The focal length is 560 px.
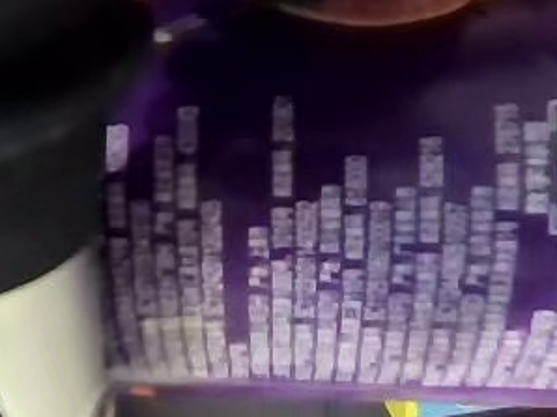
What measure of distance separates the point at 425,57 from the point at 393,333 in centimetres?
3.9

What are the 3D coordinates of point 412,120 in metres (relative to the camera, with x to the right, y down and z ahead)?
(0.018, -0.012, 0.078)

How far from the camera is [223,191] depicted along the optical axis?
0.076 meters

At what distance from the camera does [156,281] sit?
80 millimetres

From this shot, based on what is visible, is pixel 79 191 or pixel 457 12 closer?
pixel 79 191

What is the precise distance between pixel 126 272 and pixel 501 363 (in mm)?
55

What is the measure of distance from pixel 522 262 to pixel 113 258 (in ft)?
0.183

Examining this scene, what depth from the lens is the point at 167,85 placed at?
0.075 meters

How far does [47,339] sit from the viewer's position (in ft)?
0.207

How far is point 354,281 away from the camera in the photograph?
0.268 feet

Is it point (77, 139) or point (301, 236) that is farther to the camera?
point (301, 236)

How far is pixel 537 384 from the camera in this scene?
9.0cm

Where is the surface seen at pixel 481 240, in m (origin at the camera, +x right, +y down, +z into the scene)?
(0.027, 0.004, 0.081)

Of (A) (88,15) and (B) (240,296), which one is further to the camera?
(B) (240,296)

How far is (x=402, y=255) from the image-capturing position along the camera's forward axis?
8.1cm

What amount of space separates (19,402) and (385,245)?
0.165ft

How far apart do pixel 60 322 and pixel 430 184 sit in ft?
0.165

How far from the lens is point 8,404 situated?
6.4 centimetres

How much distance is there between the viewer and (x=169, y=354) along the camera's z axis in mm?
86

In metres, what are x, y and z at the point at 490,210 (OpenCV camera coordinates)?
(0.028, 0.000, 0.080)

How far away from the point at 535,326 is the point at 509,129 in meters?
0.028
